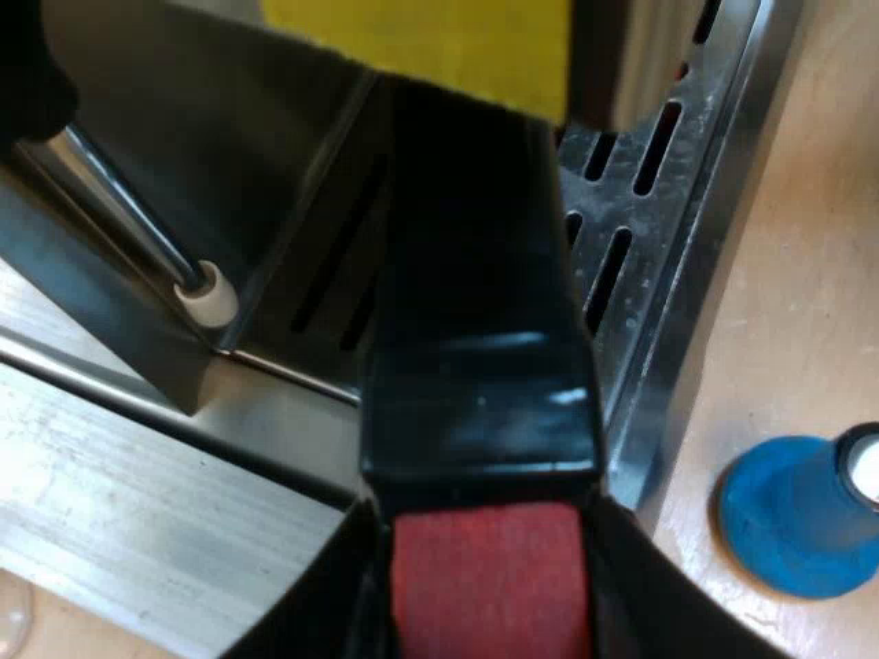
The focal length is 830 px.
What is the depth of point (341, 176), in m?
0.27
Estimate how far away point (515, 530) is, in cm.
8.6
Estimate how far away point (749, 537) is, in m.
0.26
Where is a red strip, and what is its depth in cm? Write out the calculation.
Position in the image: (489, 582)
Edge pixels: (392, 581), (587, 581)
Span in pixels = 587 - 392 = 195 px
Physical span ≈ 2.0 cm
Distance = focal length * physical span / span in pixels = 830 * 2.0 / 195 = 8.5 cm
